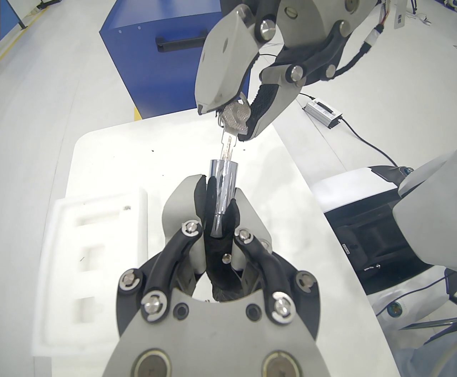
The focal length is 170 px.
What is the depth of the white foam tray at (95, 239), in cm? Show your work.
True size ~ 28.8 cm
Edge pixels: (84, 354), (99, 197)
Apparent size = sqrt((99 - 84)**2 + (354 - 197)**2) = 158 px
Depth = focal length * true size / apparent size = 170 * 28.8 / 158 = 31.0 cm
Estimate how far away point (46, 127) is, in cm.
142.4
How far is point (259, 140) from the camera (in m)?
0.48
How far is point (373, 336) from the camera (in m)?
0.27
